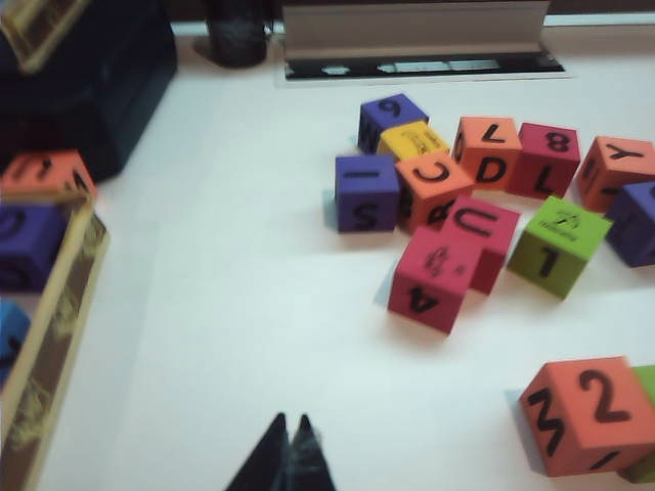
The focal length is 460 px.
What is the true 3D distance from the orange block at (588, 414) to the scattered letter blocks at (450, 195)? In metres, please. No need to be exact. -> ~0.19 m
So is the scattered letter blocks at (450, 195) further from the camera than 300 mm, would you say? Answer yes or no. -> Yes.
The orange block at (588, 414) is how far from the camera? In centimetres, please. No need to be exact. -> It's 26 cm away.
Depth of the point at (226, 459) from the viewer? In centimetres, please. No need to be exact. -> 28 cm.
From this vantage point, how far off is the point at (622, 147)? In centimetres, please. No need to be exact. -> Around 42 cm.
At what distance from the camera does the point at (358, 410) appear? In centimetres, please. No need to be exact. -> It's 30 cm away.
